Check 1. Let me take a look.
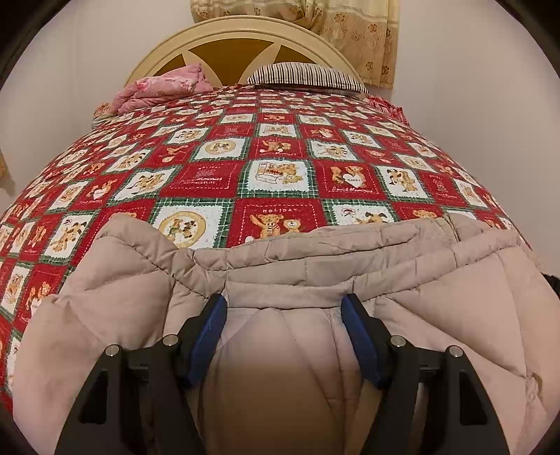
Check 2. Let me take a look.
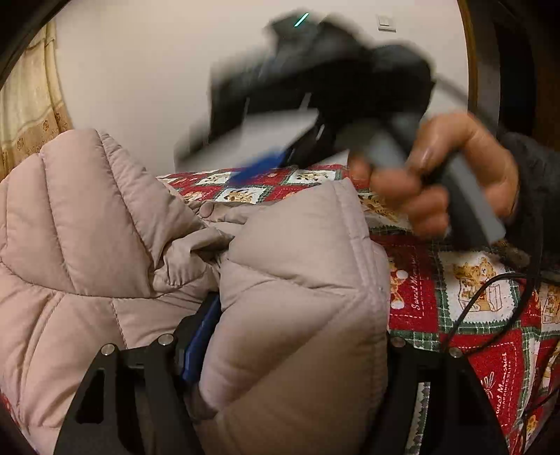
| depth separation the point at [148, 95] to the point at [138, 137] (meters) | 0.28 |
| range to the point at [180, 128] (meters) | 1.14 |
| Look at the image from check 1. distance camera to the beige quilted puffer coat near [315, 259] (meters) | 0.13 |
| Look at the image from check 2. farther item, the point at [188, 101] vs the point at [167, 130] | point at [167, 130] |
